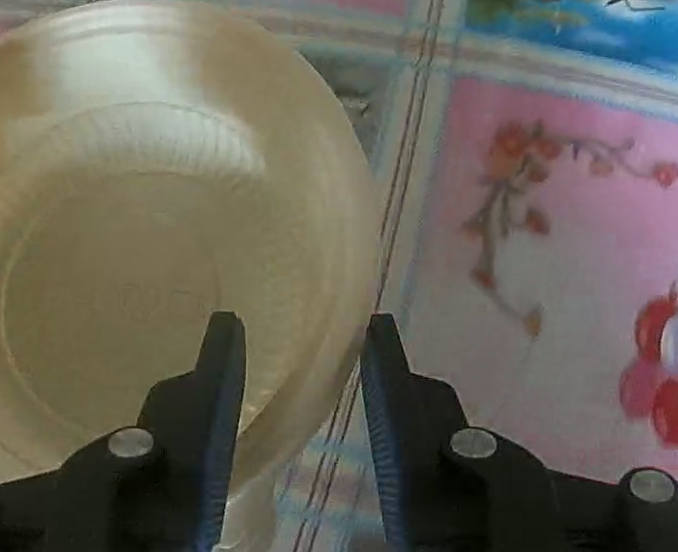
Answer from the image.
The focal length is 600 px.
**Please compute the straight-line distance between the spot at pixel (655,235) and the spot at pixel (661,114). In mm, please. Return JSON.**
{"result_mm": 48}

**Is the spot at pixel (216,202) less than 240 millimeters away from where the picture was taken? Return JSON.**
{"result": true}

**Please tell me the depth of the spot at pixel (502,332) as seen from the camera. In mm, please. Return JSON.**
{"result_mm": 168}

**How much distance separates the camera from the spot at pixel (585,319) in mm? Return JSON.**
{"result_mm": 167}

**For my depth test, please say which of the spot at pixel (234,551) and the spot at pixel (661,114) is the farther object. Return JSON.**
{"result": "spot at pixel (661,114)"}

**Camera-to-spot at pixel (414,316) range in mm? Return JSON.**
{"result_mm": 171}

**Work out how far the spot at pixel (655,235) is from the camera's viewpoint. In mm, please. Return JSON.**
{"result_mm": 173}

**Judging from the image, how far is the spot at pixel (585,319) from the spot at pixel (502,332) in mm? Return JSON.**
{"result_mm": 26}

